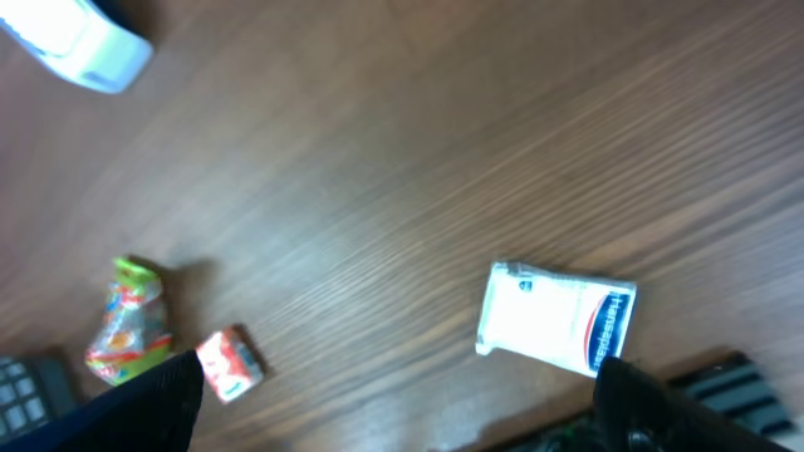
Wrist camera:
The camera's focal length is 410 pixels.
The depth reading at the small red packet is 454 millimetres.
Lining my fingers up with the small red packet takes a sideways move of 190 millimetres left.
